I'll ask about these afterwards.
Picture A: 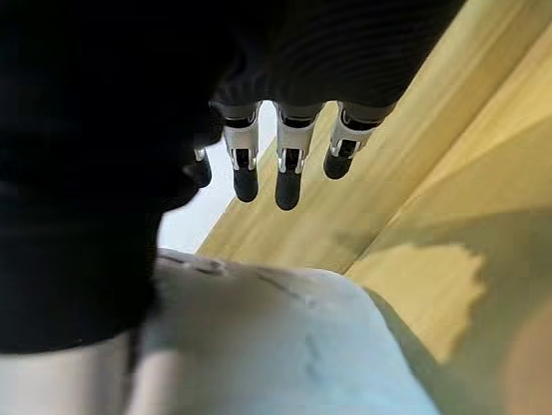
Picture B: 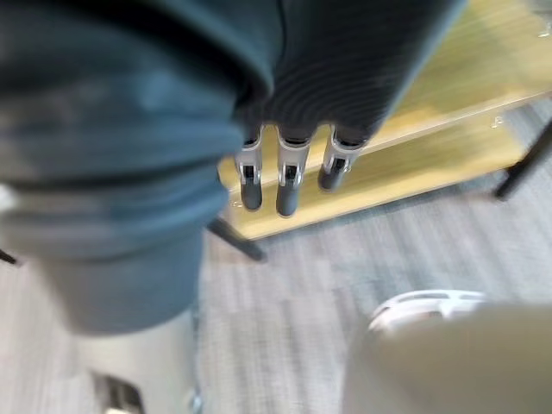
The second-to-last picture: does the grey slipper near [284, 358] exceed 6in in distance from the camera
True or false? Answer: false
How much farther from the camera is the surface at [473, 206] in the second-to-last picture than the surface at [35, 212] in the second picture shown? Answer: 2.2in
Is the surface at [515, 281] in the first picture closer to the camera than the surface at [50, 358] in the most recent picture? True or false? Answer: true
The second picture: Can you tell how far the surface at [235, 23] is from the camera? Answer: 1.5in
